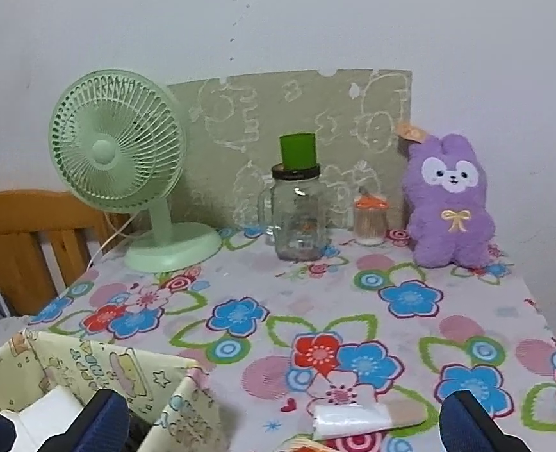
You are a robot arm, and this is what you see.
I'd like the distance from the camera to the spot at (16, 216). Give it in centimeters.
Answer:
Estimated at 82.1 cm.
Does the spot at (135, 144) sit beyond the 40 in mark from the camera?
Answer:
no
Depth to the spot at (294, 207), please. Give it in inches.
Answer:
I'd estimate 22.4 in.
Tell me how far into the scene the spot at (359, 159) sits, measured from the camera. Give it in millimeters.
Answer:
666 mm or so.
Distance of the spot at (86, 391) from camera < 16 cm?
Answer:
no
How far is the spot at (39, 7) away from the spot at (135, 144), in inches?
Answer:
approx 21.0 in
